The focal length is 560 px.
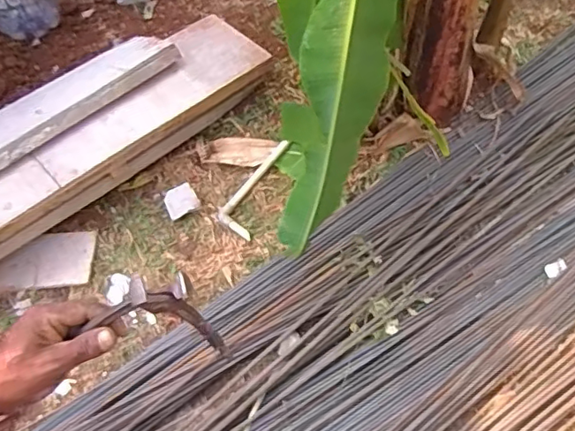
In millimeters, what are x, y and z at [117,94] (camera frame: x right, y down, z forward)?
(-543, -387, 1798)

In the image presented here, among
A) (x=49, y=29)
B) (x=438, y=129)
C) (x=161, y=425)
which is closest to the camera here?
(x=161, y=425)

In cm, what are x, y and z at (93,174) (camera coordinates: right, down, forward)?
(-57.7, -12.2, 167.6)

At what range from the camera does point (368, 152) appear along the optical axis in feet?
5.423

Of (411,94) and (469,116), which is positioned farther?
(469,116)

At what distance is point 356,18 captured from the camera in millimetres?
1148

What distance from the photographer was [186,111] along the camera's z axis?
5.896ft

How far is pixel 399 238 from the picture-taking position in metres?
1.527

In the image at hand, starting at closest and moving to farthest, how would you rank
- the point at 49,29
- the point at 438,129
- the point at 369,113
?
1. the point at 369,113
2. the point at 438,129
3. the point at 49,29

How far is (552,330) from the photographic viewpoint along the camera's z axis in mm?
1428

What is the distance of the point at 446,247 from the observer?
1.531m

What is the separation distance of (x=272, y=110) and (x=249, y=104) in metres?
0.112

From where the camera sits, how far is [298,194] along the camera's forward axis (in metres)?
1.309

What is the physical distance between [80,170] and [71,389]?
0.615m

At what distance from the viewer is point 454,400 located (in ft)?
4.484

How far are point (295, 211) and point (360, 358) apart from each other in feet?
1.380

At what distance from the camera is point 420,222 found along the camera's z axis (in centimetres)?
154.7

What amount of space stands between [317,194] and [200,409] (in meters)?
0.607

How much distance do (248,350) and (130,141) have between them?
736mm

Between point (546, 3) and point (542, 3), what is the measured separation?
0.49 inches

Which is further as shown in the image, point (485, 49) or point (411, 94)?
point (485, 49)

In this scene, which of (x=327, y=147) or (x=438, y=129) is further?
(x=438, y=129)

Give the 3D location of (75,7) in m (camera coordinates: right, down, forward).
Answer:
(-0.954, -0.936, 2.540)
